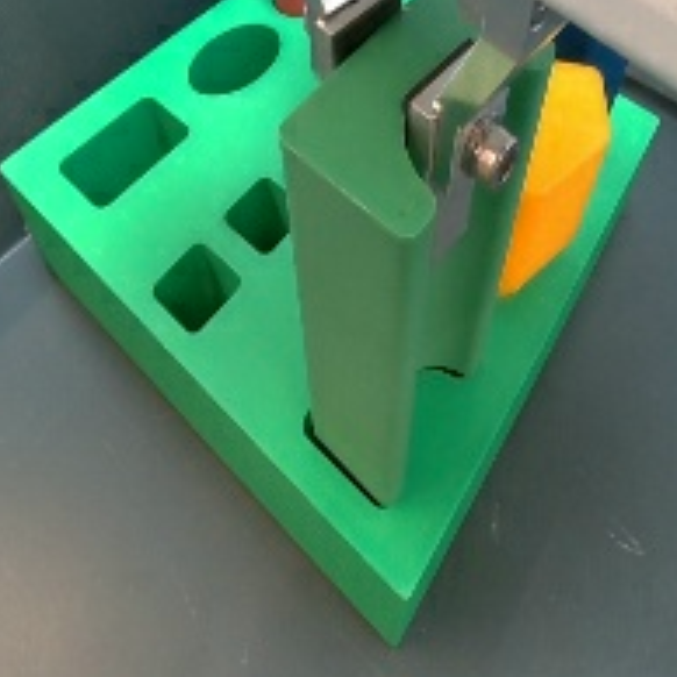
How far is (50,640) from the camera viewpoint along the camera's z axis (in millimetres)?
211

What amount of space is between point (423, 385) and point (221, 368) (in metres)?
0.075

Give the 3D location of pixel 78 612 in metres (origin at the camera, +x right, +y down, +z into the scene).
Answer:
(-0.098, 0.078, 0.215)

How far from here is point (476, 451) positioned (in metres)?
0.188

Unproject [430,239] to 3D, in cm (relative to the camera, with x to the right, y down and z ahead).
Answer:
(1.9, -1.5, 10.8)

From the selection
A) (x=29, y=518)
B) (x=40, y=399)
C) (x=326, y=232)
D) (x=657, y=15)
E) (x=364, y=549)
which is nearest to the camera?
(x=657, y=15)

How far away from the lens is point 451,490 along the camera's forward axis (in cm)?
18.3

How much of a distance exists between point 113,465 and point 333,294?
153 mm

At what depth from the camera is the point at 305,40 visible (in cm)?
29.4

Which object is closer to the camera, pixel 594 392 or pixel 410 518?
pixel 410 518

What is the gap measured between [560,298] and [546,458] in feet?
0.191

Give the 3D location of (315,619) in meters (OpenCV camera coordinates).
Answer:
(-0.008, 0.081, 0.213)

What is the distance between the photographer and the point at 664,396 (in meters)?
0.255

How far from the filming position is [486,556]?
8.78 inches

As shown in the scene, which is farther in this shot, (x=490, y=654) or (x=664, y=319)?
(x=664, y=319)

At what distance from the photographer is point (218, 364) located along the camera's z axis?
0.204 metres

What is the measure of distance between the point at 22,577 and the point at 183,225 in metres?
0.121

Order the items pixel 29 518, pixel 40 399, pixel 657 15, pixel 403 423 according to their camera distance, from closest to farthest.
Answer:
1. pixel 657 15
2. pixel 403 423
3. pixel 29 518
4. pixel 40 399

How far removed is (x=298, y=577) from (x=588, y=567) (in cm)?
11.8

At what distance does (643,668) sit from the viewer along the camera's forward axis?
204mm

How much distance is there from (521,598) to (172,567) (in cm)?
13.9

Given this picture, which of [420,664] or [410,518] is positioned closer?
[410,518]

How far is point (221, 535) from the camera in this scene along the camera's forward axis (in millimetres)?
228
